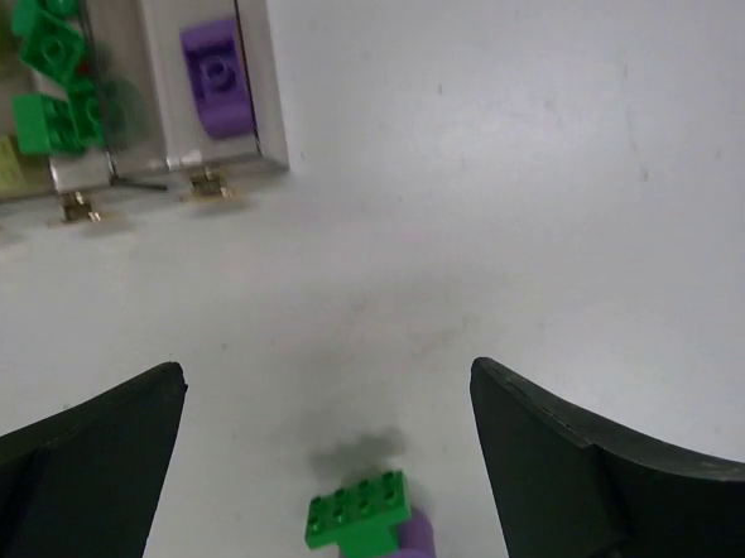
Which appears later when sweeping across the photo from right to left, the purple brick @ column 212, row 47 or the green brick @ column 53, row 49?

the green brick

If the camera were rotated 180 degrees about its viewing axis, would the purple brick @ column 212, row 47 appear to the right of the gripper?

yes

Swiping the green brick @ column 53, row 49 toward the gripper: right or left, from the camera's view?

right

